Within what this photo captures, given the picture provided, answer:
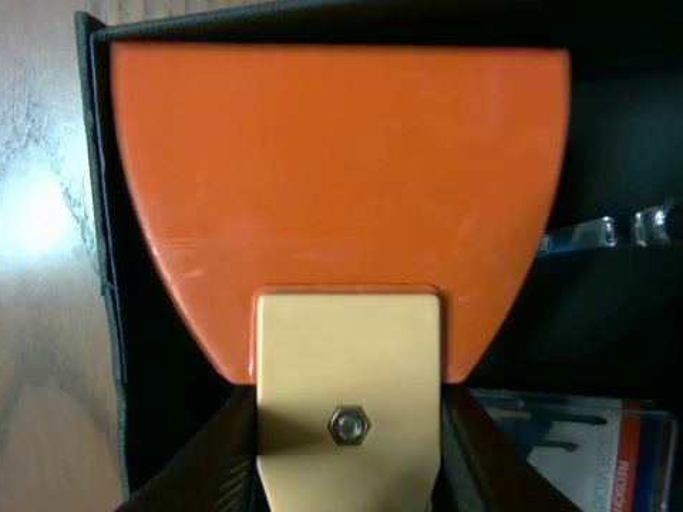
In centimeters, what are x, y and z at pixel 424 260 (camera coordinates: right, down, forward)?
(1.5, 0.1, 8.4)

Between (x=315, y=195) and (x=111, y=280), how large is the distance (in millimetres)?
48

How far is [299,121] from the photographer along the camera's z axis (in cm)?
8.1

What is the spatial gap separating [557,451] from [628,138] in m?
0.117

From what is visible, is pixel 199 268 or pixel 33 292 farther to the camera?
pixel 33 292

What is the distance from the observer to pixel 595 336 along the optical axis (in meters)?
0.175

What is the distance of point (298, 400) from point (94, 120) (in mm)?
67

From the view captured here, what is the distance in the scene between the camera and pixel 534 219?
0.085 m

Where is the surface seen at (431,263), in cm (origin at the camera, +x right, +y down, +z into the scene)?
(1.6, 0.1, 8.4)

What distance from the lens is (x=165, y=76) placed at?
79mm

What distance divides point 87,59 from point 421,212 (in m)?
0.072

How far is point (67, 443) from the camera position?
0.622ft

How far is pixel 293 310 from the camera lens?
8.1cm

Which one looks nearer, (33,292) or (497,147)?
(497,147)

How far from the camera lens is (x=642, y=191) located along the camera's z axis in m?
0.169

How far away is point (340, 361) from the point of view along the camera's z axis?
0.082 metres

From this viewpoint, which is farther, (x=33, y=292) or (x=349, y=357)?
(x=33, y=292)

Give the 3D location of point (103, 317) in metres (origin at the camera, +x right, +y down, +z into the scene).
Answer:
(-0.097, 0.025, 0.182)

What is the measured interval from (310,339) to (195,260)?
2.5 cm

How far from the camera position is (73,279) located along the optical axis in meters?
0.180

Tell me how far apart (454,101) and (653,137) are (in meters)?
0.124
